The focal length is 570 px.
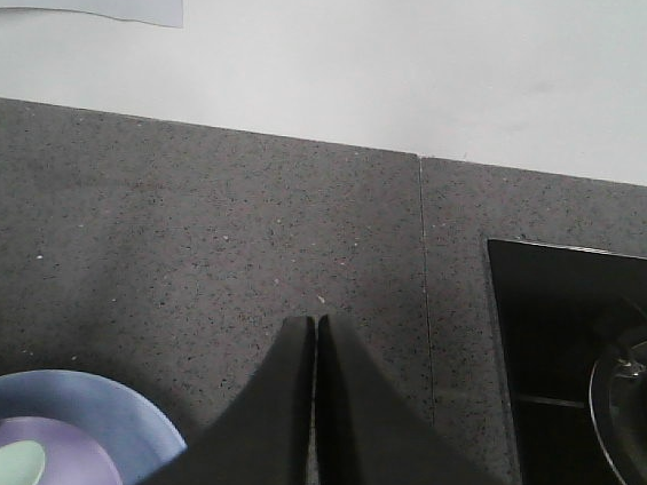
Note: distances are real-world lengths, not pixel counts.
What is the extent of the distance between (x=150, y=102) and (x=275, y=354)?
0.519 meters

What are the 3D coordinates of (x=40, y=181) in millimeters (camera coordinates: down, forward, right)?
(-56, 518, -256)

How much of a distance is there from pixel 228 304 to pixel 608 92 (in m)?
0.384

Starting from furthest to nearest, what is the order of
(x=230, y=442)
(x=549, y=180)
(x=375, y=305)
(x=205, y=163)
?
(x=549, y=180) → (x=205, y=163) → (x=375, y=305) → (x=230, y=442)

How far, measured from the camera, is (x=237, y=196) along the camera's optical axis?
20.92 inches

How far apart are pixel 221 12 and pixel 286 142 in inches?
5.83

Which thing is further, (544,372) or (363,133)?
(363,133)

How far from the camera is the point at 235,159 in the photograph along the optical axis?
55.9 cm

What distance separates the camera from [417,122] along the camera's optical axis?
0.560 metres

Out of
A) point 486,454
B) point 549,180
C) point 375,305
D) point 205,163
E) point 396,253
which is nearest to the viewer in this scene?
point 486,454

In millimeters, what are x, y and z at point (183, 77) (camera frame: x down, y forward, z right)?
(-157, 537, -132)

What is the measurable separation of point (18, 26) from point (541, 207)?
517mm

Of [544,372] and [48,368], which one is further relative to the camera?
[544,372]

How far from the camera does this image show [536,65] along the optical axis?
49.7cm

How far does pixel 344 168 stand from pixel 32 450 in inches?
13.89

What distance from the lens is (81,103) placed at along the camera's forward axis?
1.879ft

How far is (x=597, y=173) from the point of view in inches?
23.45

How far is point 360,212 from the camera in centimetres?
53.7

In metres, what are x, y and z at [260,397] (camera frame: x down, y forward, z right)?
(0.023, 0.085, -0.009)

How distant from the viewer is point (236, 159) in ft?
1.835

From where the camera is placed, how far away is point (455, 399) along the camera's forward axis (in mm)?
435

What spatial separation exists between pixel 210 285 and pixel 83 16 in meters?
0.262
